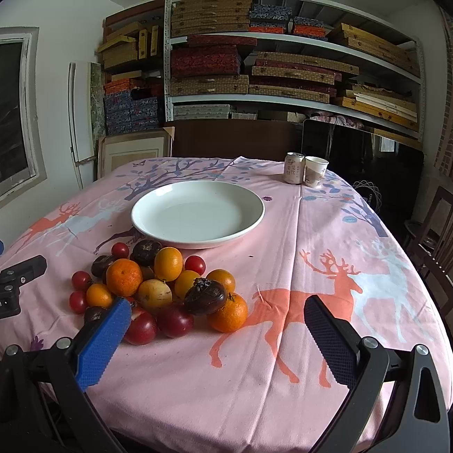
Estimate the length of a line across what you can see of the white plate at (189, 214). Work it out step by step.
Actual span ≈ 24.9 cm
Opposite edges: (131, 214), (263, 214)
Apparent span = 263 - 131 = 132 px
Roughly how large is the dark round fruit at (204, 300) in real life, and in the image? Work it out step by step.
Actual span ≈ 3.5 cm
Opposite edges: (202, 314), (209, 279)
Apparent span = √((209 - 202)² + (314 - 279)²) = 36 px
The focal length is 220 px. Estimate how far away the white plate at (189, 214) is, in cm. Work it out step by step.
Distance from the camera = focal length · actual span / apparent span = 220 · 24.9 / 132 = 41.5 cm
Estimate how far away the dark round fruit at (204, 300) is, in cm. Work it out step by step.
Distance from the camera = focal length · actual span / apparent span = 220 · 3.5 / 36 = 21.4 cm
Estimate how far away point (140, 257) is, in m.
0.270
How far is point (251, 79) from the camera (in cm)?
110.9
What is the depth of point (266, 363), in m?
0.180
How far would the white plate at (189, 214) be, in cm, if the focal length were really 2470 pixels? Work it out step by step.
Distance from the camera = focal length · actual span / apparent span = 2470 · 24.9 / 132 = 465.9 cm
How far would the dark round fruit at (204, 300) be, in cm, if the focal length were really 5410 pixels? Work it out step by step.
Distance from the camera = focal length · actual span / apparent span = 5410 · 3.5 / 36 = 526.0 cm
